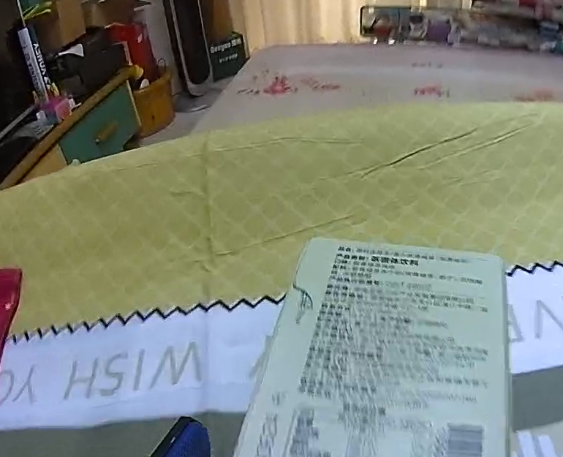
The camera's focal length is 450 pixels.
Measured from the camera, the point at (41, 128) is 1498mm away.
Going straight from the point at (431, 120) to the red packet at pixel (0, 303) covers 266mm.
The distance from the camera to the red packet at pixel (0, 303) is 220mm.
The point at (431, 120) is at a depth of 242mm.
In this image, the depth of the point at (123, 221) is roughly 238mm.
Measured from the camera, the point at (214, 241) is 218mm away.
Looking at the point at (524, 399) and the point at (11, 346), the camera sits closer to the point at (524, 399).
The depth of the point at (161, 338) is 183mm.
